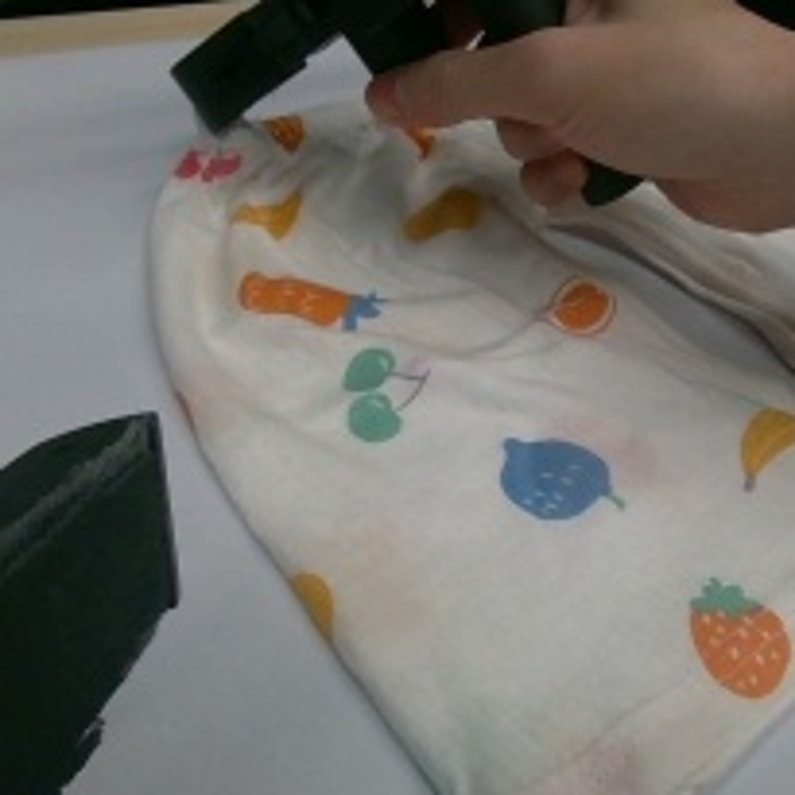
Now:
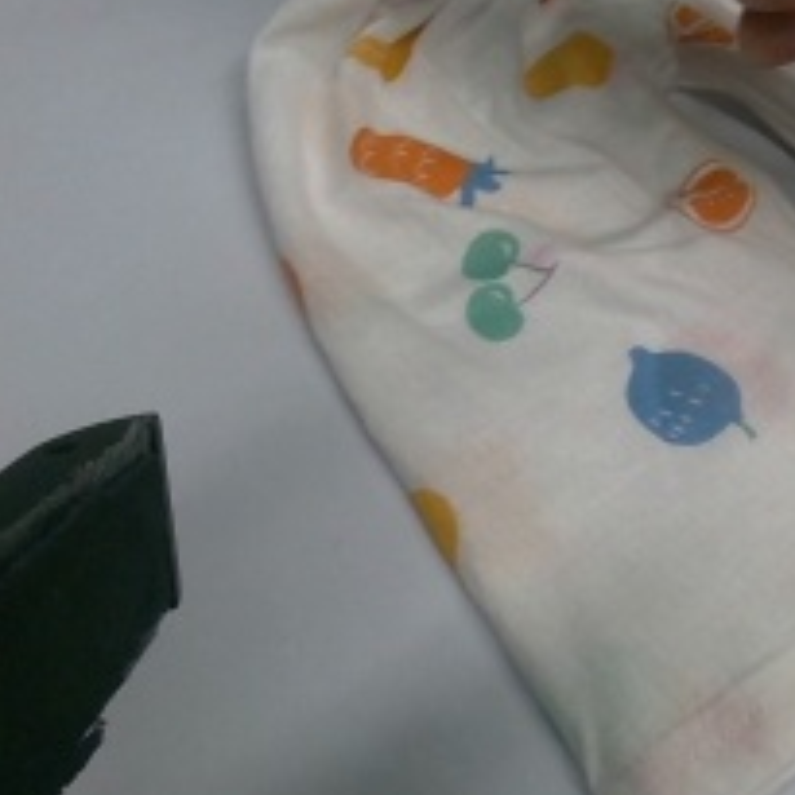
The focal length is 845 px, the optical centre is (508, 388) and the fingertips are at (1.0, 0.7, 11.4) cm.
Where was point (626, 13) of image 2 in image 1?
[493, 168]
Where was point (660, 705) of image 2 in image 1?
[534, 753]
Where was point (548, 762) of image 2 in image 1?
out of view
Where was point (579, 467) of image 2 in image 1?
[454, 545]
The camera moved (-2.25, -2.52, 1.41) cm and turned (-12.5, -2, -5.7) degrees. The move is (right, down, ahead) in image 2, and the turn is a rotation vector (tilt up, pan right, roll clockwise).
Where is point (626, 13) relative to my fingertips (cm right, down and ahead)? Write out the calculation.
In image 1: (493, 168)
Lens distortion: small
Corrected for the turn = (493, 168) rotated by (12.5, 2, 5.7) degrees = (556, -43)
Parallax in x = 556 - 626 = -70 px
Pixels from centre = 556 - 508 = 48 px
Depth = (focal length · move right - pixels from centre · move ahead) / parallax = (845 · (-2.25) - 48 · 1.41) / (-70) = (-1901.25 - 67.68) / (-70) = -1968.93 / (-70) = 28.1 cm
Right of the camera = (x - centre x) · depth / focal length = (626 - 508) · 28.1 / 845 = 3.9 cm
Down from the camera = (y - centre y) · depth / focal length = (13 - 388) · 28.1 / 845 = -12.5 cm
From the fingertips = (right, down, depth) - fingertips = (3.9, -12.5, 28.1) - (1.0, 0.7, 11.4) = (2.9, -13.2, 16.7) cm
If I closed now, would that point be between the fingertips? no
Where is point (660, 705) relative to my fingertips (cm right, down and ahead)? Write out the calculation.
In image 1: (534, 753)
Lens distortion: small
Corrected for the turn = (534, 753) rotated by (12.5, 2, 5.7) degrees = (536, 553)
Parallax in y = 553 - 705 = -152 px
Pixels from centre = 553 - 388 = 165 px
Depth = (focal length · move down - pixels from centre · move ahead) / parallax = (845 · (-2.52) - 165 · 1.41) / (-152) = (-2129.4 - 232.65) / (-152) = -2362.05 / (-152) = 15.5 cm
Right of the camera = (x - centre x) · depth / focal length = (660 - 508) · 15.5 / 845 = 2.8 cm
Down from the camera = (y - centre y) · depth / focal length = (705 - 388) · 15.5 / 845 = 5.8 cm
From the fingertips = (right, down, depth) - fingertips = (2.8, 5.8, 15.5) - (1.0, 0.7, 11.4) = (1.8, 5.1, 4.1) cm
If I closed now, would that point be between the fingertips? no
